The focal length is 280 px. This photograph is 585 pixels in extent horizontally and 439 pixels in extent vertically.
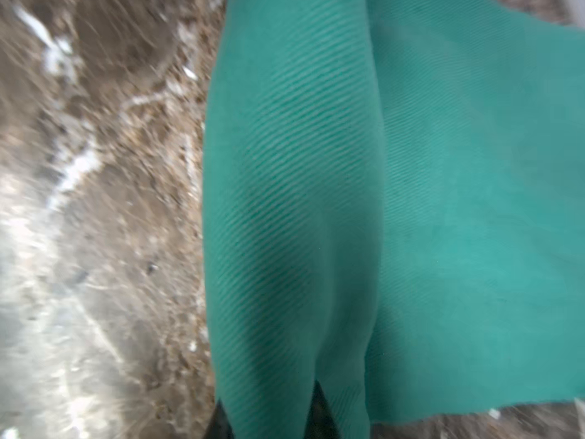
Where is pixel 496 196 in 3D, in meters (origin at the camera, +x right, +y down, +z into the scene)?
(0.104, -0.011, 0.156)

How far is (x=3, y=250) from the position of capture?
0.301ft

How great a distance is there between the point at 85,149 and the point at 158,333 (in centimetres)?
7.6

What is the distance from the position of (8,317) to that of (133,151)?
0.239ft

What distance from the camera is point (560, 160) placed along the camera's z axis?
17.8 cm

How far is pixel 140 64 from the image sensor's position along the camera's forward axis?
4.72 inches

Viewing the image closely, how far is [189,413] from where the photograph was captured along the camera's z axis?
0.108 metres

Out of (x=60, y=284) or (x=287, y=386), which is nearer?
(x=287, y=386)

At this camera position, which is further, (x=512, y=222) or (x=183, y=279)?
(x=512, y=222)

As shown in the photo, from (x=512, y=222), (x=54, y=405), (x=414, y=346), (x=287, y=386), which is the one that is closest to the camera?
(x=287, y=386)

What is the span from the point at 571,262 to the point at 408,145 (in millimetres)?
118

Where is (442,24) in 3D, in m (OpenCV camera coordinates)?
(0.077, -0.094, 0.156)

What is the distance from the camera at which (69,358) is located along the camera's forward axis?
0.313 feet

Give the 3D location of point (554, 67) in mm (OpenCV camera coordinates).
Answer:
(157, -86, 187)

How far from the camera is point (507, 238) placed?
156 millimetres

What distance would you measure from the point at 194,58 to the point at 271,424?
0.455ft

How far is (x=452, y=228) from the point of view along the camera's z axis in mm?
144

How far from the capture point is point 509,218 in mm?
158

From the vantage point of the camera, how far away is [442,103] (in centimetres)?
14.6

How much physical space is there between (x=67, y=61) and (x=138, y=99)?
0.030 metres

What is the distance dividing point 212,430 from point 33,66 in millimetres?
139

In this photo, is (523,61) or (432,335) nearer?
(432,335)

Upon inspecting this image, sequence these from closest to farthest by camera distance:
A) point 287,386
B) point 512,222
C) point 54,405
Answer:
1. point 287,386
2. point 54,405
3. point 512,222
